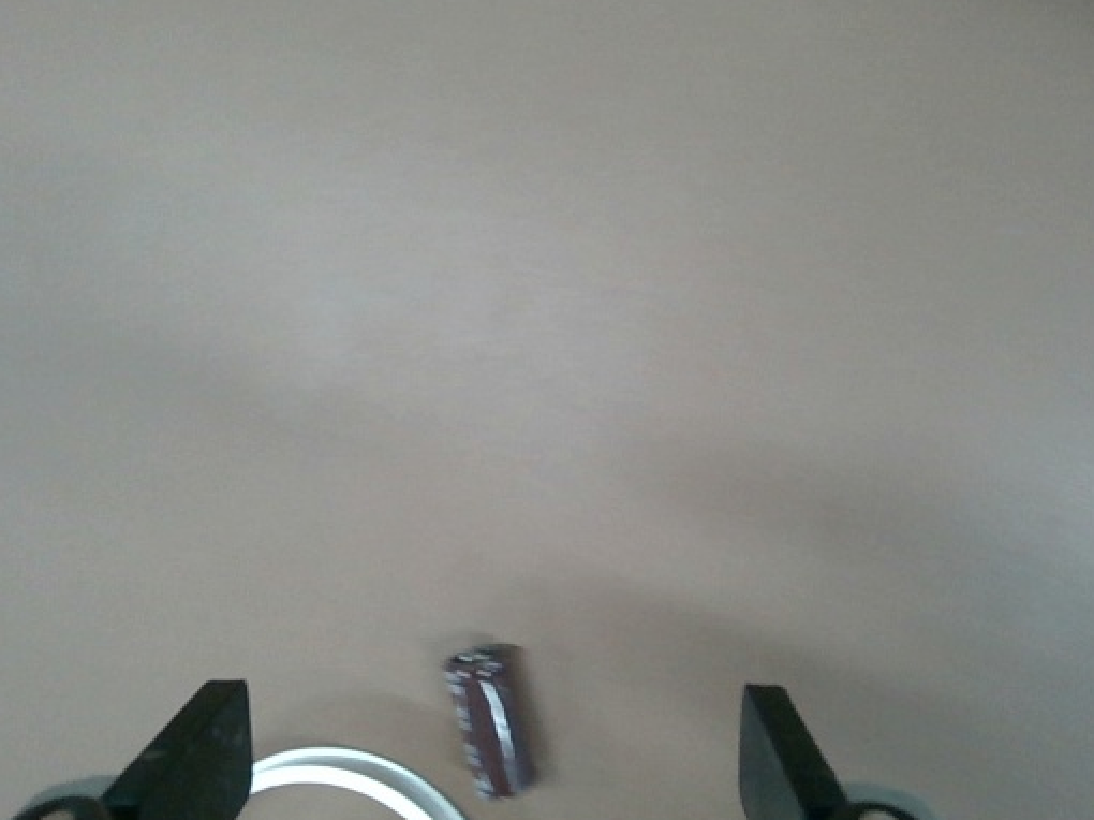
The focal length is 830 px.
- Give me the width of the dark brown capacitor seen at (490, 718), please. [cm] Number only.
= 2.8
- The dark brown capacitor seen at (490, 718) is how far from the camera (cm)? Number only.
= 36.7
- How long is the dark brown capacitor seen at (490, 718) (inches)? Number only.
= 2.6
